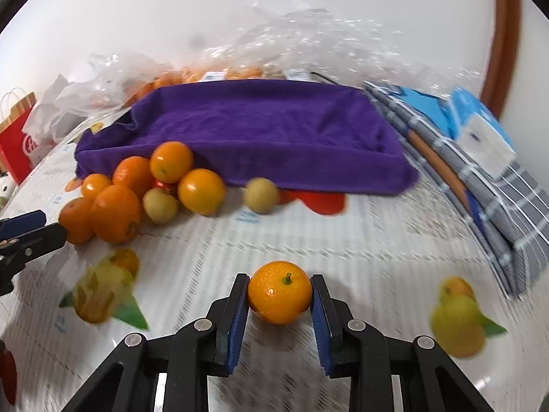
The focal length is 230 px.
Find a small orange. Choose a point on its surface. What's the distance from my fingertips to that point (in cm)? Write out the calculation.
Where the fingertips would meet: at (281, 286), depth ≈ 12.9 cm
Small orange: at (280, 292), depth ≈ 9.8 cm
Ahead = object depth - fingertip depth = 9.8 - 12.9 = -3.1 cm
Right of the fingertips ≈ -0.1 cm
Down from the fingertips ≈ -0.6 cm
Total distance = sqrt(ahead^2 + right^2 + down^2) = sqrt((-3.1)^2 + (-0.1)^2 + (-0.6)^2) = 3.2 cm
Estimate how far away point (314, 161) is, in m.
0.173
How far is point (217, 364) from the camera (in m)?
0.064
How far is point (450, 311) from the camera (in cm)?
11.8
